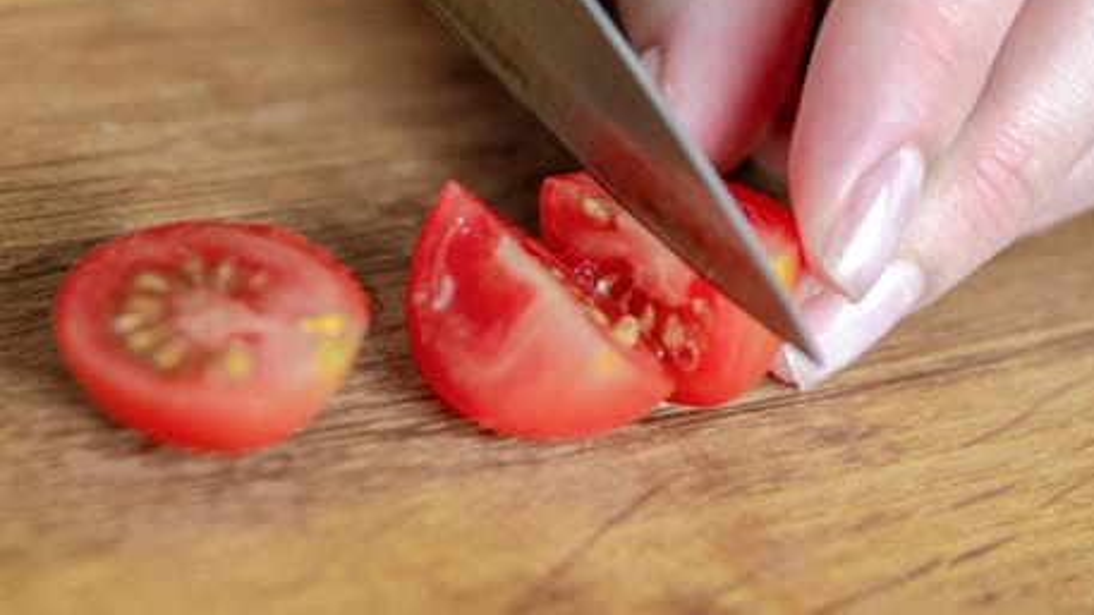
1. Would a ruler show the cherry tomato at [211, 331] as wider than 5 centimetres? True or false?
False
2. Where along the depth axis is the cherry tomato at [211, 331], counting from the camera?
23.5 centimetres
